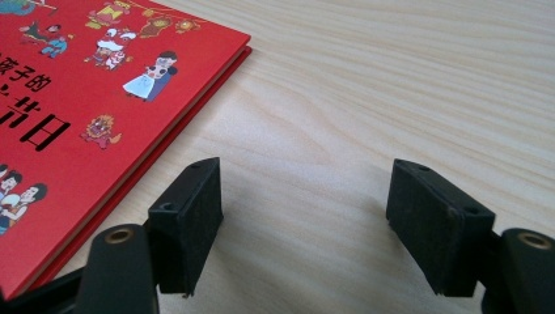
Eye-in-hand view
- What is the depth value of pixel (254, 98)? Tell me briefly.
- 0.137 meters.
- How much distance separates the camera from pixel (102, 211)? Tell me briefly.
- Depth: 0.104 meters.
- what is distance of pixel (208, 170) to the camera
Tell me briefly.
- Maybe 0.080 meters.
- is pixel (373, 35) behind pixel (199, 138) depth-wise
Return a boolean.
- true
